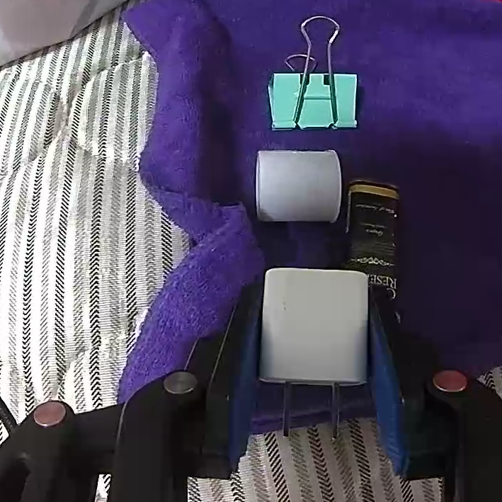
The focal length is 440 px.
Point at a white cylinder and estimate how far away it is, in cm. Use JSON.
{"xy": [297, 184], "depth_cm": 16.3}
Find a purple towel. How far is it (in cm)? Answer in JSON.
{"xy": [447, 94], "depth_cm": 24.4}
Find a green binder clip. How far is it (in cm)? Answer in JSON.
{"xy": [305, 101], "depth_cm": 20.4}
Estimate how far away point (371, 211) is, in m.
0.18
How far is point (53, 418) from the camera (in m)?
0.06
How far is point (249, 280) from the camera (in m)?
0.14
